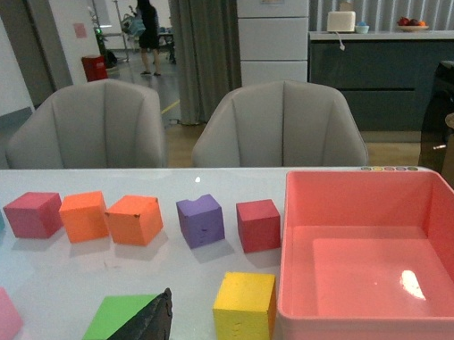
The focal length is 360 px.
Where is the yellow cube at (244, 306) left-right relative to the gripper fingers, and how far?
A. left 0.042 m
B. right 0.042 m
A. left 0.042 m
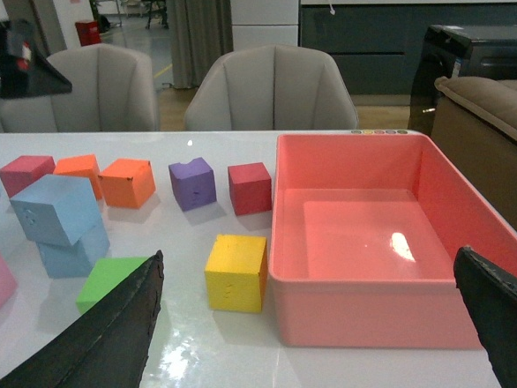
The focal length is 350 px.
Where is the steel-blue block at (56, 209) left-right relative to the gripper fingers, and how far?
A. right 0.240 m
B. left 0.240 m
B. left 0.240 m
